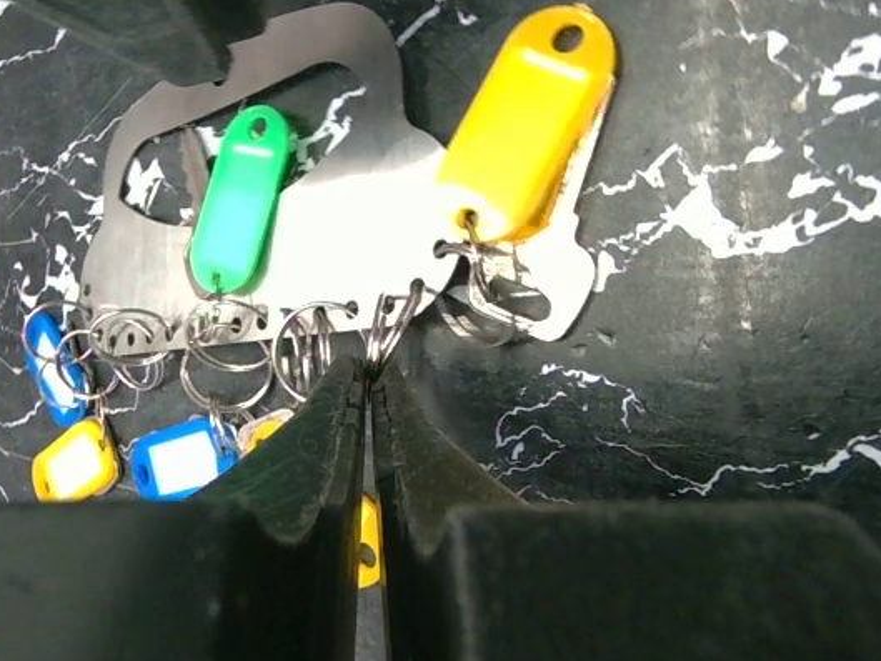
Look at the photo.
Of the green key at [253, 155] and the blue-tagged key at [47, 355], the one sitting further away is the blue-tagged key.
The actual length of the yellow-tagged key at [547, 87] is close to 4.8 centimetres.
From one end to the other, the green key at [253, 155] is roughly 4.9 centimetres.
